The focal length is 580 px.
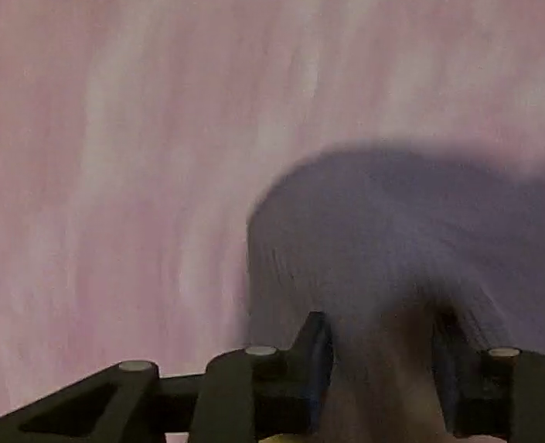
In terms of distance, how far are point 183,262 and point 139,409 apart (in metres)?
0.202

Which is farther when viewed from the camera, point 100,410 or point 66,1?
point 66,1

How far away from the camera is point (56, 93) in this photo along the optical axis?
353 mm

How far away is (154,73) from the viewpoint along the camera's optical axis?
13.25 inches

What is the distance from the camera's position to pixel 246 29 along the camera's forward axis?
13.06 inches

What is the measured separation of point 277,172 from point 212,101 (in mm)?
61

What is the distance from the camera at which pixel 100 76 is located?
0.348m

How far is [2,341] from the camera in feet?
0.983

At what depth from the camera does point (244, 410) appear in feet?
0.279

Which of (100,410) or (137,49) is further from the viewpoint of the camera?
(137,49)

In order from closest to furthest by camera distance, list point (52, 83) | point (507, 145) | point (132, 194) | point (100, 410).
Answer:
1. point (100, 410)
2. point (507, 145)
3. point (132, 194)
4. point (52, 83)

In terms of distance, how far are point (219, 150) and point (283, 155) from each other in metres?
0.035

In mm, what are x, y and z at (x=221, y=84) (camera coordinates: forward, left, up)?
(322, 30, 77)

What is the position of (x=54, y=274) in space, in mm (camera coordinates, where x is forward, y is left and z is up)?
(306, 123, -30)

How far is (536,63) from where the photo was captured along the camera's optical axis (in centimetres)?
27.9

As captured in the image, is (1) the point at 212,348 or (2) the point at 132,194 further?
(2) the point at 132,194

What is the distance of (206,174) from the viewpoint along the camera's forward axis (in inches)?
11.95

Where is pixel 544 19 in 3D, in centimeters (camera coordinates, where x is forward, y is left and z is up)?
(28.6, -15.1, 11.5)

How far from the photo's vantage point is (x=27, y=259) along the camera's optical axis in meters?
0.314

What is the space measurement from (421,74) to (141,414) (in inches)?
9.94

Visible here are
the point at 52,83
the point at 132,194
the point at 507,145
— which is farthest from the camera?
the point at 52,83

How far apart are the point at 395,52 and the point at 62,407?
266 mm

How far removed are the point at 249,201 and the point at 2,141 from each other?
0.599 ft
